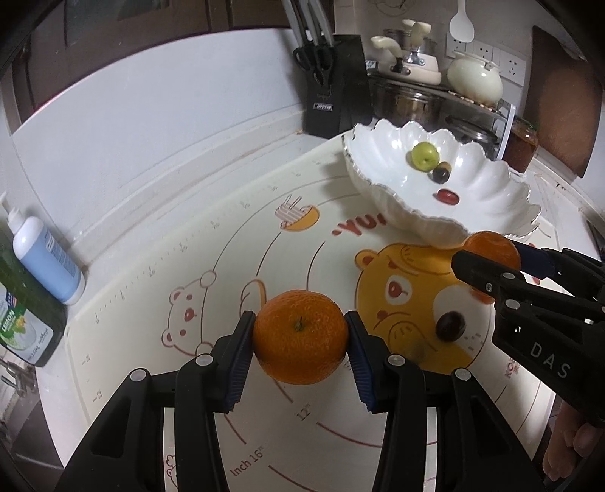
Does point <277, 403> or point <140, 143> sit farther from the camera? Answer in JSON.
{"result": "point <140, 143>"}

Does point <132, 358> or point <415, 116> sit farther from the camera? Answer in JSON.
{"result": "point <415, 116>"}

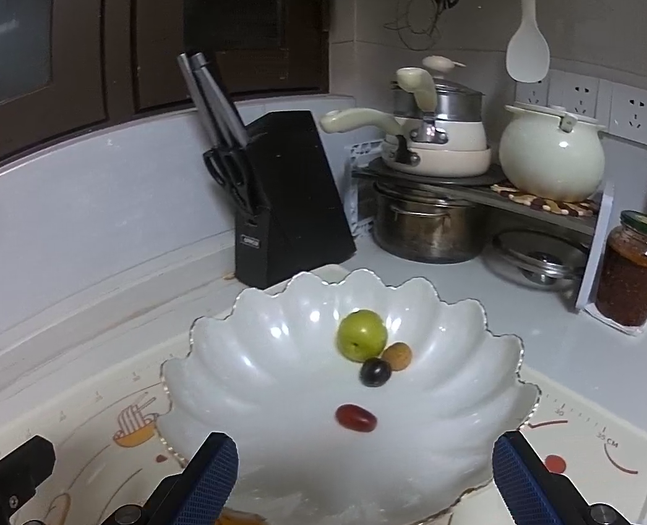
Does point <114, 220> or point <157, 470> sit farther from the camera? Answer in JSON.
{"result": "point <114, 220>"}

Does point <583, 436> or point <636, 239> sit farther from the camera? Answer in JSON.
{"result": "point <636, 239>"}

